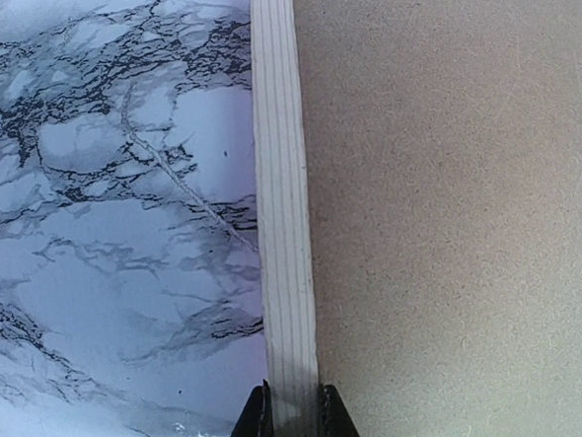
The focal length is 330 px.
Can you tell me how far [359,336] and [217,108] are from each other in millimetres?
92

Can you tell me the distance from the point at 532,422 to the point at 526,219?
0.094 m

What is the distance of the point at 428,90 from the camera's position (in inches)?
4.43

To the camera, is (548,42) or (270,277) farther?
(548,42)

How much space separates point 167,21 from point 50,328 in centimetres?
12.7

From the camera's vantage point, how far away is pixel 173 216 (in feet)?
0.348

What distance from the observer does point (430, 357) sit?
0.105m

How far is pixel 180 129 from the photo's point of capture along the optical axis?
0.108m

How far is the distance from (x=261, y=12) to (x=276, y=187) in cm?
6.7

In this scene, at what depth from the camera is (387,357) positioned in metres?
0.105

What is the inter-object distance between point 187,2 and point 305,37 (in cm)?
5.1

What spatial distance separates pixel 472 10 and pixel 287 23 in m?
0.089

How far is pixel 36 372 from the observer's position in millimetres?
96

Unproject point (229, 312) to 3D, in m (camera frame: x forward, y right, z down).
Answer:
(0.105, -0.020, 0.031)

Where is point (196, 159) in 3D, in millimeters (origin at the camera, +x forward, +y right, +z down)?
(108, -32, -20)

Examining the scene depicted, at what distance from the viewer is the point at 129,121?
0.107 m

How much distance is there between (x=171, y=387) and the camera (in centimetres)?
10.1

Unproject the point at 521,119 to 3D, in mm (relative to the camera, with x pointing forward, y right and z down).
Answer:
(113, 97, -42)

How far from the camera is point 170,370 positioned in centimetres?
10.2
